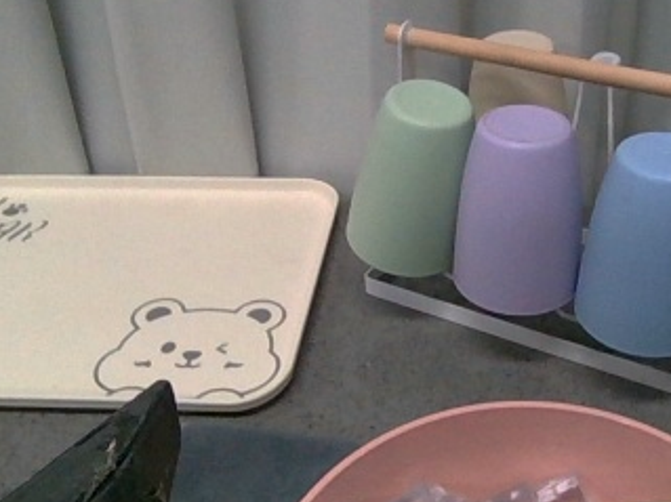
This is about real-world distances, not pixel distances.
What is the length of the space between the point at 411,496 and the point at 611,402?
202 mm

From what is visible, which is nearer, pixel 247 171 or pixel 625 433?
pixel 625 433

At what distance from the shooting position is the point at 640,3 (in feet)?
2.075

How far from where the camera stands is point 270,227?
2.243 feet

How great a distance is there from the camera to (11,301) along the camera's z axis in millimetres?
626

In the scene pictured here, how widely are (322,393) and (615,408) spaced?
0.177 m

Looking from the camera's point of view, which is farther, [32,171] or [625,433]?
[32,171]

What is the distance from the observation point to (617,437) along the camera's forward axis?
1.141 feet

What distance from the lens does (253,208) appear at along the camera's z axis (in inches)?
28.02

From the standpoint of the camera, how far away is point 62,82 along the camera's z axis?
714 mm

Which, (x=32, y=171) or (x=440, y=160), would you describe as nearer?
(x=440, y=160)

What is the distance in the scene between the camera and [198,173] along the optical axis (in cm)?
73.7

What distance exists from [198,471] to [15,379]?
0.165 m

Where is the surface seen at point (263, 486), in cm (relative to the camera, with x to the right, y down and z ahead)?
(-3.6, 12.2, 44.6)

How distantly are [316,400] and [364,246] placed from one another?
0.099 meters

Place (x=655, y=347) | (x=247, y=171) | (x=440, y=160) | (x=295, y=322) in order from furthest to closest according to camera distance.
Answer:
1. (x=247, y=171)
2. (x=295, y=322)
3. (x=440, y=160)
4. (x=655, y=347)

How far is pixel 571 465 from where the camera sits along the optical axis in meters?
0.361

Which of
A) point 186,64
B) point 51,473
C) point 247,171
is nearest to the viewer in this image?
point 51,473

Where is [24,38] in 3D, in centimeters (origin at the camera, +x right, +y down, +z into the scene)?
(-24.1, -16.6, 67.7)

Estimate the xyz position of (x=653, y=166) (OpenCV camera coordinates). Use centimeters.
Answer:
(16.1, -4.3, 40.9)

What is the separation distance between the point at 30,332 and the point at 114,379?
0.284ft

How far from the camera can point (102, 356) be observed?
56.7cm

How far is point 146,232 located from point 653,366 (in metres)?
0.405
